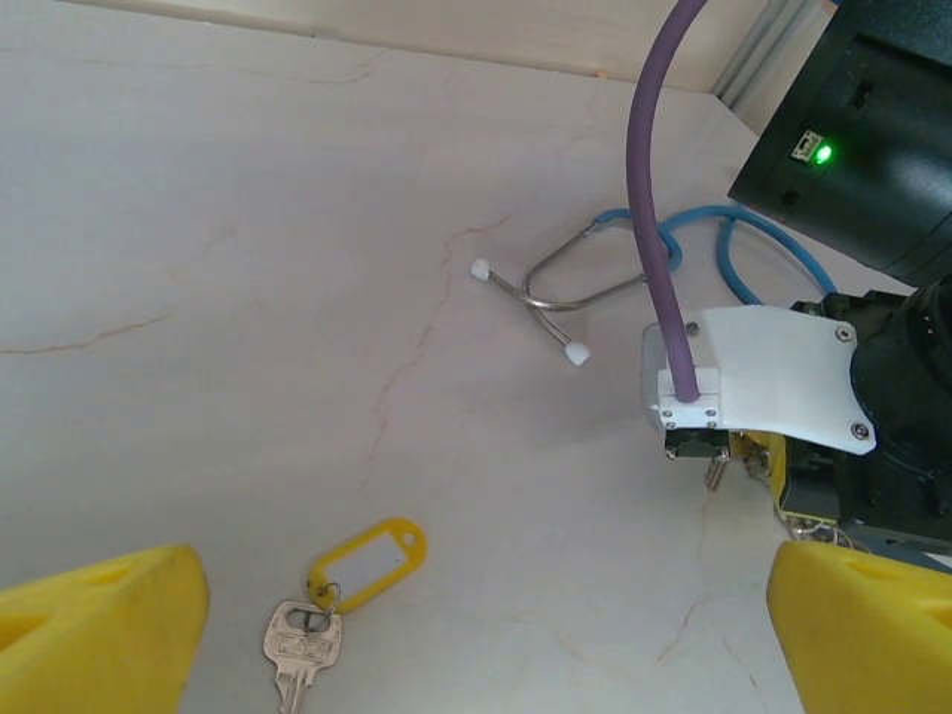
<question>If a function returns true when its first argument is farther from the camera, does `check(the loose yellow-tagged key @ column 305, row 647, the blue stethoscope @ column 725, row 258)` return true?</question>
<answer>no</answer>
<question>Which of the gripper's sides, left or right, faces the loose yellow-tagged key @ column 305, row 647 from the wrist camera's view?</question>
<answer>left</answer>
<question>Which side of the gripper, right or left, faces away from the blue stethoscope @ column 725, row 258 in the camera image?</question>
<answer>left</answer>
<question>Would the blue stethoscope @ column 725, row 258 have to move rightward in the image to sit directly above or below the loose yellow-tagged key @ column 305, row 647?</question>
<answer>no</answer>
